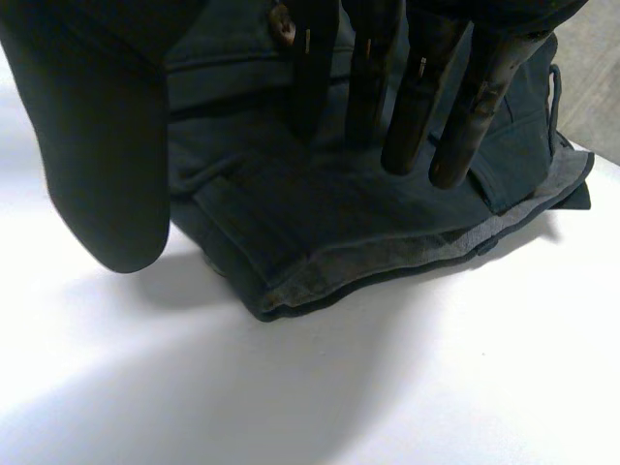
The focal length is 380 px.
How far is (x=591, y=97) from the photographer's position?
59.4 centimetres

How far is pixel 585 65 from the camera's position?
592mm

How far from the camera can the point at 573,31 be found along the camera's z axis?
1.947ft

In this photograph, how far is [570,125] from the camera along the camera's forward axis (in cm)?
62.1

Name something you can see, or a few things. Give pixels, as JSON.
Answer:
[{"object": "folded hem", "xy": [369, 242]}]
